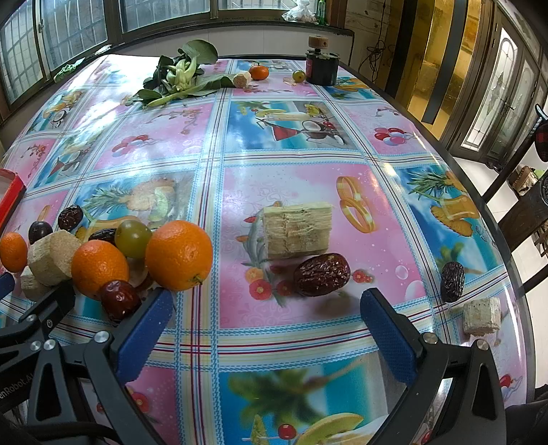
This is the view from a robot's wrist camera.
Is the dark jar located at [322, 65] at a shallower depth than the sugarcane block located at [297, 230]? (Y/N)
N.
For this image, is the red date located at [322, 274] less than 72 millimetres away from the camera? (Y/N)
N.
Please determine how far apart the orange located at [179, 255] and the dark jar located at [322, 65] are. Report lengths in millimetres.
368 millimetres.
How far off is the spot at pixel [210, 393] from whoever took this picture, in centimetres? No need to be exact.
8 centimetres.
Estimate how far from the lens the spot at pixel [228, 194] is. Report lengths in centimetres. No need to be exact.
16 centimetres.
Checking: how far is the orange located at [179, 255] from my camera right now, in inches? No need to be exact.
4 inches.
